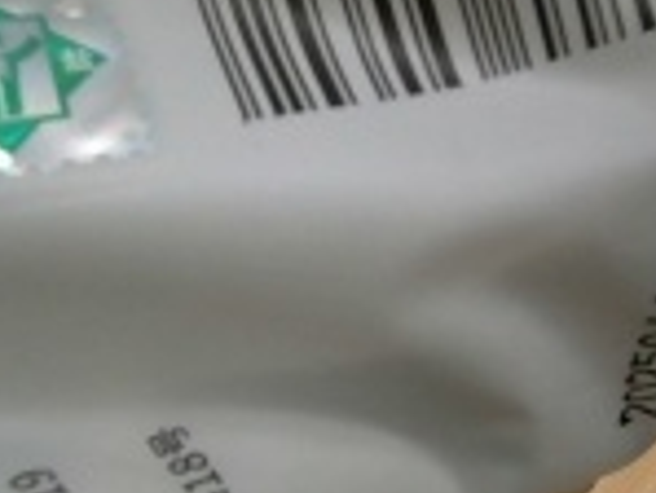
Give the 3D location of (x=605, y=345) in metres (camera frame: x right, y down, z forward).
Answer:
(0.020, 0.007, 0.069)

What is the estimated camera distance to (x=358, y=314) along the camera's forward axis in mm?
62

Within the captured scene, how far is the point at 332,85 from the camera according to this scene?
6.2 centimetres

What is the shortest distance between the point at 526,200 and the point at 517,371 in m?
0.01

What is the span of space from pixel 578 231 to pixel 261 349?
0.02 metres

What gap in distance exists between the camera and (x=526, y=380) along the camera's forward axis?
6.7cm

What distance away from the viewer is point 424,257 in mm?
61

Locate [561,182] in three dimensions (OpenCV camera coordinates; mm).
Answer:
(16, -4, 62)

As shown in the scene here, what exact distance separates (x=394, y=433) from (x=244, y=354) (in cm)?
1.2

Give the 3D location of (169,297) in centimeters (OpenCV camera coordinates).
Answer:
(-1.0, 0.3, 6.1)

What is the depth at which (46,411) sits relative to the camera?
0.205ft

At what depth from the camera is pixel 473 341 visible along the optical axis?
0.210 feet

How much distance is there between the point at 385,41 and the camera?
63 millimetres

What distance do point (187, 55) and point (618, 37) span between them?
0.03 meters

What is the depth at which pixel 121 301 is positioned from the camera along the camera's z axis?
2.38 inches

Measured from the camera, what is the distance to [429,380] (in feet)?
0.21

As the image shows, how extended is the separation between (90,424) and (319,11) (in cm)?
3.0
